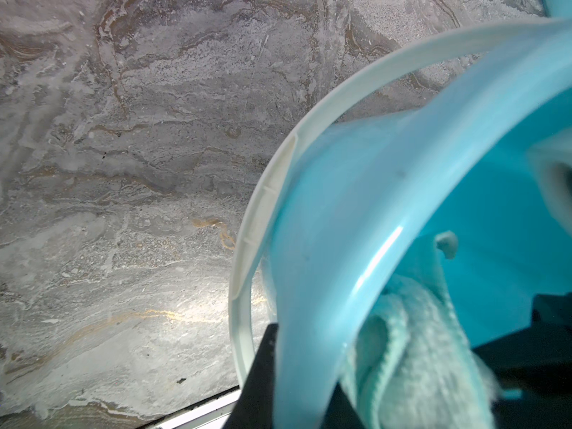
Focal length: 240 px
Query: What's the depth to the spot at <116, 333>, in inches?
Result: Roughly 8.6 inches from the viewpoint.
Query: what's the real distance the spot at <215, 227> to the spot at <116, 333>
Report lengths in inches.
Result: Looks like 4.6 inches.
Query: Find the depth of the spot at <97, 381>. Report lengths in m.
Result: Close to 0.219 meters.
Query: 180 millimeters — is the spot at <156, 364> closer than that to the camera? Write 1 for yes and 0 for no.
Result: 0
